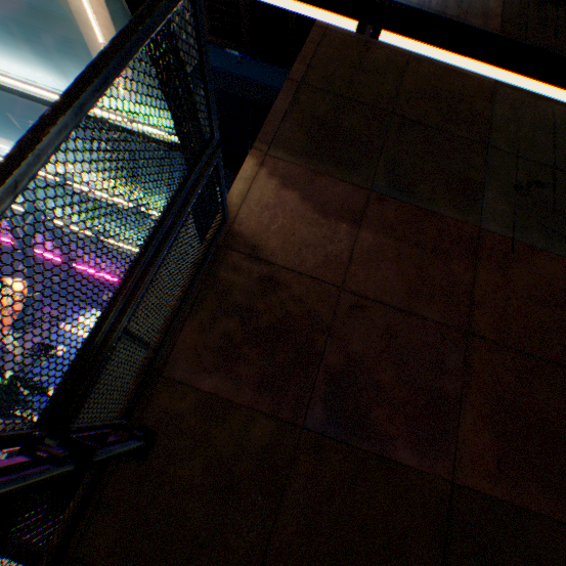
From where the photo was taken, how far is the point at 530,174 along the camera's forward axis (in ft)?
15.3

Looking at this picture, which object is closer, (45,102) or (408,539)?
(408,539)

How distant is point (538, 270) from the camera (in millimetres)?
4099

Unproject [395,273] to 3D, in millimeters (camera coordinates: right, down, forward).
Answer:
(1359, -120, 3909)

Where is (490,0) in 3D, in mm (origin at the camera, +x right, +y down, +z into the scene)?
(4163, -5670, 6181)

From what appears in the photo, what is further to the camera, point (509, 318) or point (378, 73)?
point (378, 73)

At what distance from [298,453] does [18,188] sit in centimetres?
300

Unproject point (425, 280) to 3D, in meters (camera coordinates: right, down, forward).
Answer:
(1.72, -0.03, 3.91)

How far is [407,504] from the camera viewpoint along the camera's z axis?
3104mm

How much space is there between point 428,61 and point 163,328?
19.5 feet

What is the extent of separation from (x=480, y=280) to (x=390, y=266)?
115 centimetres

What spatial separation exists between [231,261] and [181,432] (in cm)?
179

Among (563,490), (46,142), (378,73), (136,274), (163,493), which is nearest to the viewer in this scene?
(46,142)

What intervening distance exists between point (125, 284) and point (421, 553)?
3384 mm

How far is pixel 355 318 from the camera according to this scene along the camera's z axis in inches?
145

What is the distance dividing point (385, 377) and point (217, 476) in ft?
6.17

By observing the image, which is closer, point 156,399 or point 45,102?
point 156,399

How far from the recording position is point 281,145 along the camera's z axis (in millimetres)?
4433

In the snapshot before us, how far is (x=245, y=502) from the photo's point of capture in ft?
9.88

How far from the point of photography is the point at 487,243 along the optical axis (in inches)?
164

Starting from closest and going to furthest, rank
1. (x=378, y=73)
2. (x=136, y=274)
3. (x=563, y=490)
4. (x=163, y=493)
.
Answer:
(x=136, y=274) → (x=163, y=493) → (x=563, y=490) → (x=378, y=73)

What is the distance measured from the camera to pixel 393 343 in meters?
3.61

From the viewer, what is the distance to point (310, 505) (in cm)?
304
